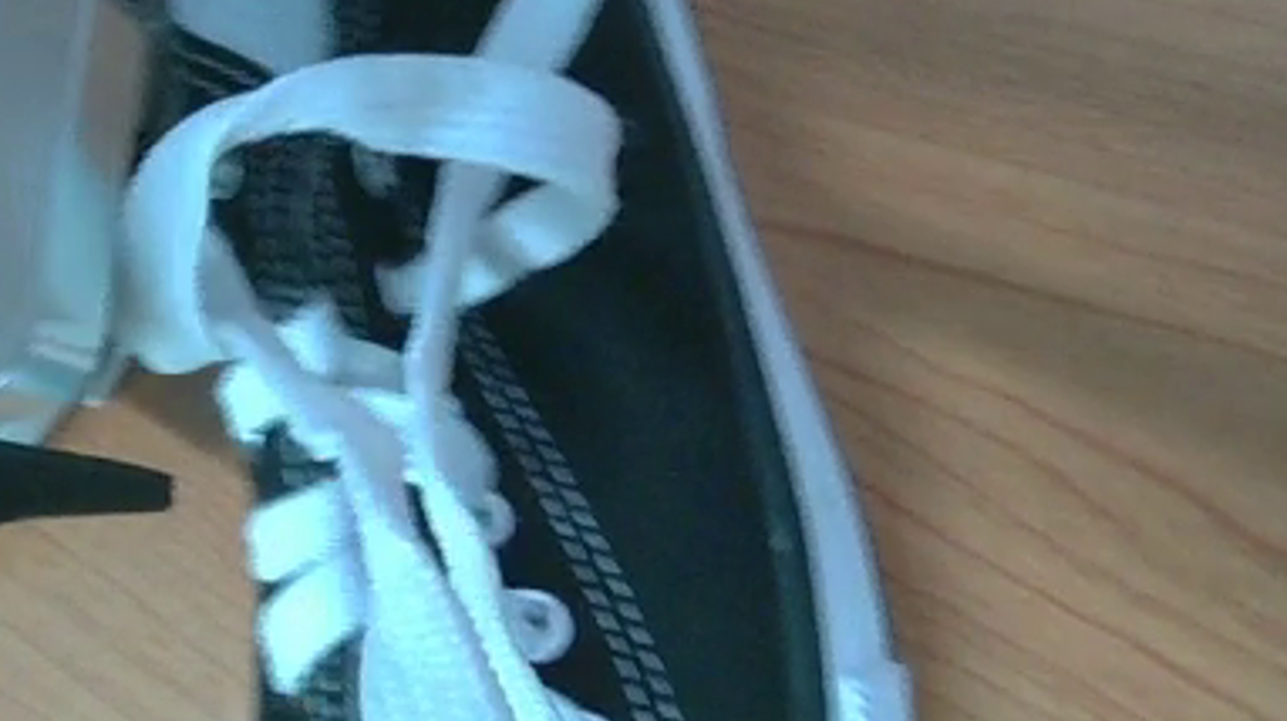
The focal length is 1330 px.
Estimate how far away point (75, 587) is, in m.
0.25
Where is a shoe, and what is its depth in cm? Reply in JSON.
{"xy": [560, 554], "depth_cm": 16.8}
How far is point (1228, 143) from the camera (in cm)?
17.8
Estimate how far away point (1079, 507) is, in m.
0.18
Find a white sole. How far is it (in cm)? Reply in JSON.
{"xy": [867, 699], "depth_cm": 16.6}
